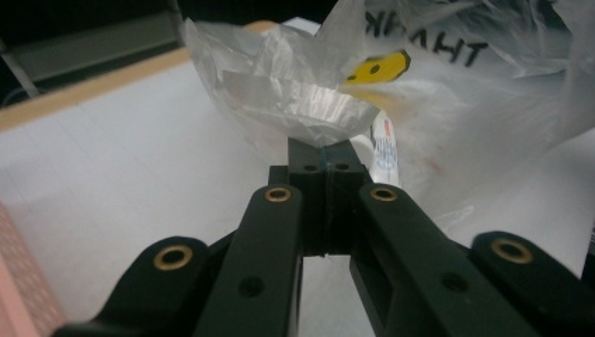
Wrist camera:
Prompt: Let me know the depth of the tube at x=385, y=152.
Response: 28 cm

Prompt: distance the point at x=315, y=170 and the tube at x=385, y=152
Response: 20 cm

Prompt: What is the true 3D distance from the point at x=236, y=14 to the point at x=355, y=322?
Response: 172 cm

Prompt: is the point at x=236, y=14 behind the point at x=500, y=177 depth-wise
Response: yes

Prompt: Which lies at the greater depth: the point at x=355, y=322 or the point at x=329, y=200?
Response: the point at x=355, y=322

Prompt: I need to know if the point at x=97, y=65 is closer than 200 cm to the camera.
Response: yes

